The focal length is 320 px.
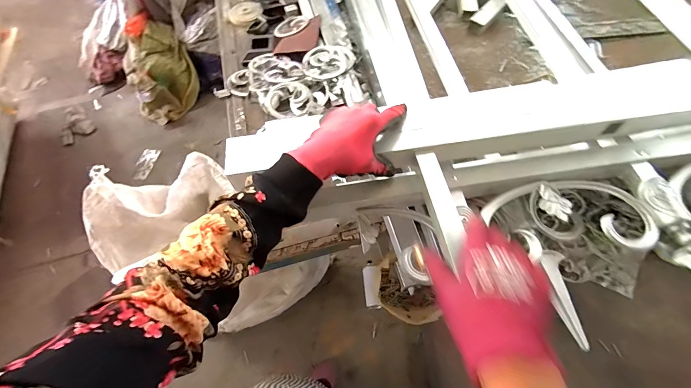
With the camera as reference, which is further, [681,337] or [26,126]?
[26,126]

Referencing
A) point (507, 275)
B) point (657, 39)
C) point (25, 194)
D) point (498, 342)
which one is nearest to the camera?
point (498, 342)

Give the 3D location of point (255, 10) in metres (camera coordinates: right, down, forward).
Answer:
(-0.261, -0.532, 0.917)

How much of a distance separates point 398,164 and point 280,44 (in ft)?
1.865

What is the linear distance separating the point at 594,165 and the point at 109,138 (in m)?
2.166

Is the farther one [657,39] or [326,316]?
[326,316]

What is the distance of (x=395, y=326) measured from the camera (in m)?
1.220

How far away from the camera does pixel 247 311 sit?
33.05 inches

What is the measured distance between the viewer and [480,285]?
254 mm

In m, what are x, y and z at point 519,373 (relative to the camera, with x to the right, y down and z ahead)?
(0.122, 0.126, 0.221)

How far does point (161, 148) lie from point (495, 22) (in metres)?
1.702

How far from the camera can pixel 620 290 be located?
48.60 inches

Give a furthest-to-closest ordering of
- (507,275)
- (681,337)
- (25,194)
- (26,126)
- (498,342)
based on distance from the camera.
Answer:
(26,126)
(25,194)
(681,337)
(507,275)
(498,342)

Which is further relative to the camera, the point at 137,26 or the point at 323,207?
the point at 137,26

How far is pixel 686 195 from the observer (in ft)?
1.539

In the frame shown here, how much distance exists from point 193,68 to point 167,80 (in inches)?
6.39

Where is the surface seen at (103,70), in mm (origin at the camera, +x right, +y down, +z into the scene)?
(-1442, -740, 1887)

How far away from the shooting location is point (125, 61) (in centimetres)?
182.0

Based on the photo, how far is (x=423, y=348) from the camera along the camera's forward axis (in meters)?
1.164

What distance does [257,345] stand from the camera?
1239mm

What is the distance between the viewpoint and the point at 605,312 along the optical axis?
1163 mm

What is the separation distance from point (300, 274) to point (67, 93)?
6.918 ft

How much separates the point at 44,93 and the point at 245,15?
188.6 centimetres
